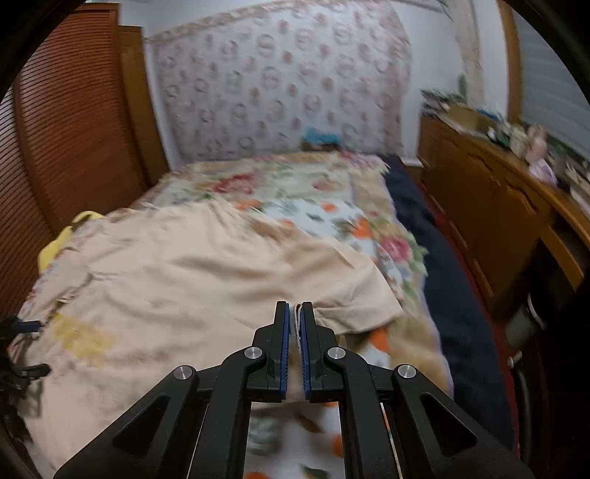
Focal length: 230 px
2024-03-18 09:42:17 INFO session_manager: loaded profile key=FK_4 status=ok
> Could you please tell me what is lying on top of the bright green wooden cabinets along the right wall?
The cabinets are brown, with assorted clutter on top.
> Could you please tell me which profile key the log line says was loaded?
FK_4
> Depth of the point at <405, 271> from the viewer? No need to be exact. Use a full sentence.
The z-distance from the camera to the point at <405, 271> is 23 in.
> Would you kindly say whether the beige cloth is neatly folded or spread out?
The beige cloth is spread out loosely with wrinkles.
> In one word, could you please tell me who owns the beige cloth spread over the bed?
Unknown
